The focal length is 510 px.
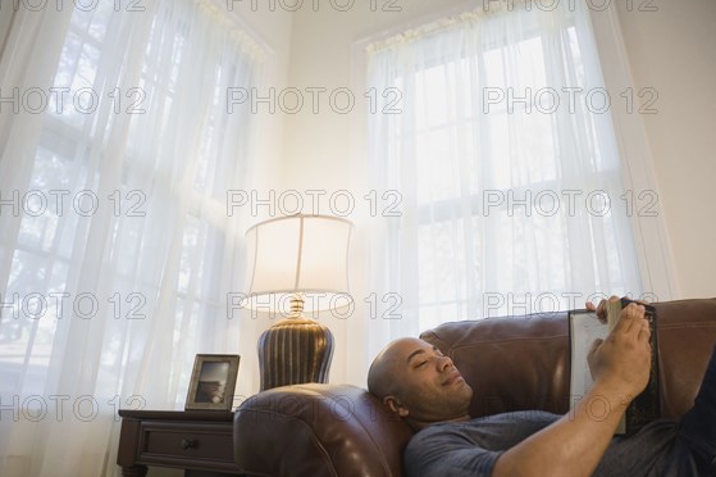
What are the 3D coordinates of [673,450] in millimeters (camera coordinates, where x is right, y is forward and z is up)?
(535, 866, -360)

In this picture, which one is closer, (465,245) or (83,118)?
(83,118)

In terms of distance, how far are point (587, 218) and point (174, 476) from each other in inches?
75.8

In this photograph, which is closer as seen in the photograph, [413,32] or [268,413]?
[268,413]

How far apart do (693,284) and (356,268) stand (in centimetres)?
135

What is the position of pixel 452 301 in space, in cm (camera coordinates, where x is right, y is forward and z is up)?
(40, 214, -27)

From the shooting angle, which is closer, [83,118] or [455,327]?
[455,327]

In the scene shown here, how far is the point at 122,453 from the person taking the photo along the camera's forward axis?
1663mm

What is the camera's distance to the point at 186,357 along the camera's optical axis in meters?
2.05

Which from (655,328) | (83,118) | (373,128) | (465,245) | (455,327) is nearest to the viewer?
(655,328)

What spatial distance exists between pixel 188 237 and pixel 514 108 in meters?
1.54

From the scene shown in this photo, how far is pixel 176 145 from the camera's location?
214cm

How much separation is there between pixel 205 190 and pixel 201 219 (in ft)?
0.50

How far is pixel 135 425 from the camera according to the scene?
1.67 m

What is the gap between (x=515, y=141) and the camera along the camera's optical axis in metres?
2.22

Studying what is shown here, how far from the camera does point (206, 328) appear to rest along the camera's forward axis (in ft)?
7.19

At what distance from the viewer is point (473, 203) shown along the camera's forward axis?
7.28 ft

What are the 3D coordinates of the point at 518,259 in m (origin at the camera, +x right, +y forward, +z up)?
(0.65, 2.05, -0.09)

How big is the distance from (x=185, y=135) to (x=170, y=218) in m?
0.40

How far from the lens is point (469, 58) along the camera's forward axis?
2.46 metres

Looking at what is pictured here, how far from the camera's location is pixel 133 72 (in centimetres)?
197

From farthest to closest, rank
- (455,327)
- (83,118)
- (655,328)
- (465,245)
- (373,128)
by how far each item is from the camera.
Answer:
(373,128), (465,245), (83,118), (455,327), (655,328)

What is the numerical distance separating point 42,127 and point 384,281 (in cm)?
144
